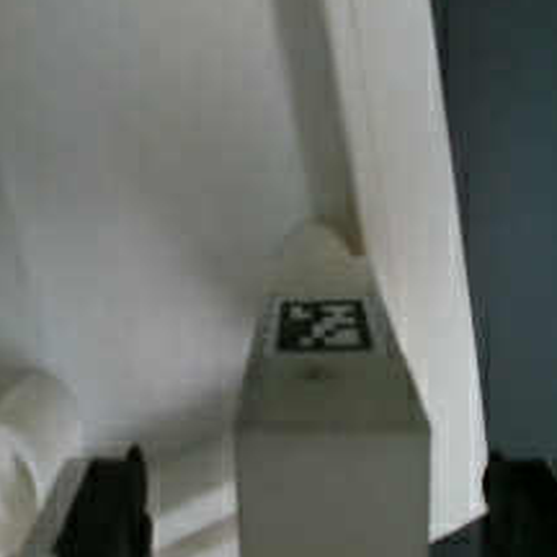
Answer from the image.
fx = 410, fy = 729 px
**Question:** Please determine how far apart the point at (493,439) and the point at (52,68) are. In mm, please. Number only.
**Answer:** 183

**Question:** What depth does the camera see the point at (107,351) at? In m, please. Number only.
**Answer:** 0.160

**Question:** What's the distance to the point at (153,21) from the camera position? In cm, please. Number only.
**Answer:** 14.0

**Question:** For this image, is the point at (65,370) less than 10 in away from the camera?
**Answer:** Yes.

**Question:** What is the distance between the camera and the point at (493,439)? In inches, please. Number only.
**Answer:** 6.4

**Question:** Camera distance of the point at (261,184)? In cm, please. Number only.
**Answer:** 14.7

